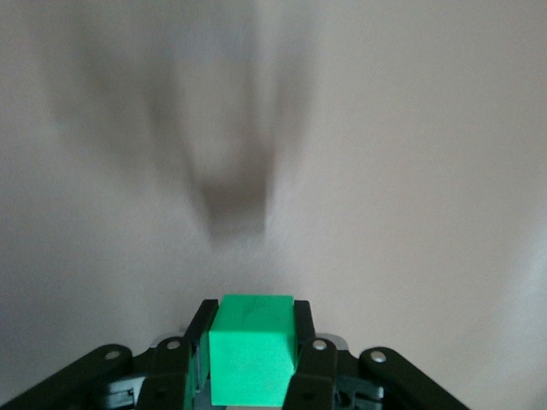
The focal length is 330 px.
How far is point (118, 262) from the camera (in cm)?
21.0
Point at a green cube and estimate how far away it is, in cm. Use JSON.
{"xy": [251, 335], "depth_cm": 12.1}
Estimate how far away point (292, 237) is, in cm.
22.0
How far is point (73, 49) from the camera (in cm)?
15.8
